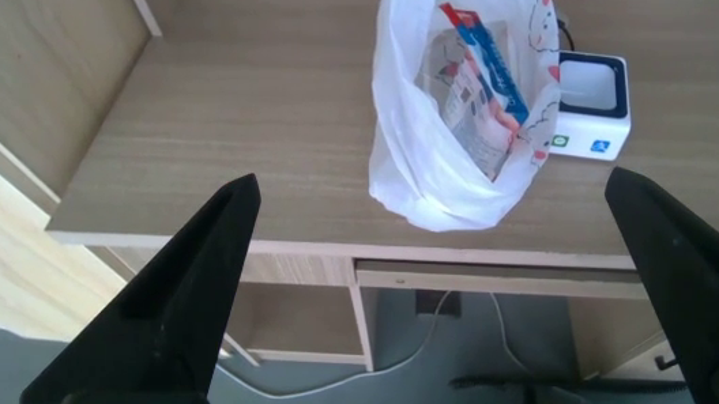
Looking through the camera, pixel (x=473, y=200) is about 379 millimetres away.
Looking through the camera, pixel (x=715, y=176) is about 489 millimetres away.
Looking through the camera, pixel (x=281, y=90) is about 592 millimetres away.
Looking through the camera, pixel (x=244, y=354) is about 991 millimetres away.
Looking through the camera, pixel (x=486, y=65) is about 393 millimetres away.
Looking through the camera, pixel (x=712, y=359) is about 83 millimetres away.
